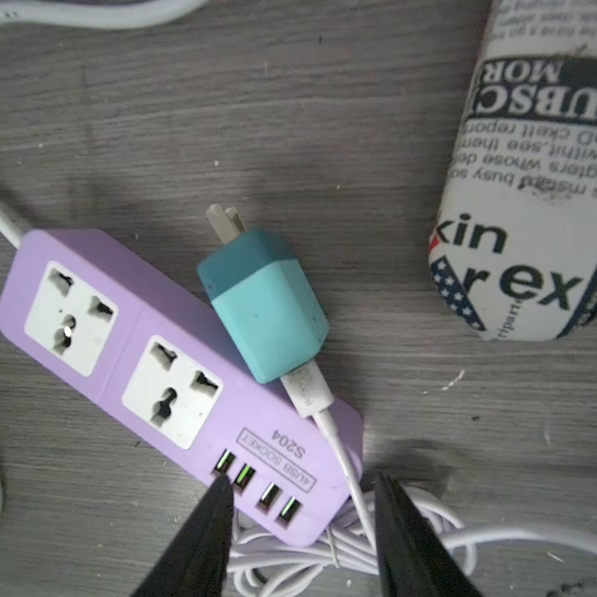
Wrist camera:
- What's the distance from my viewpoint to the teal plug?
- Approximately 11 cm.
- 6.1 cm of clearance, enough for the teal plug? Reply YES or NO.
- YES.
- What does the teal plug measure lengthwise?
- Approximately 5 cm.
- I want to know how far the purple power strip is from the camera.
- Approximately 13 cm.
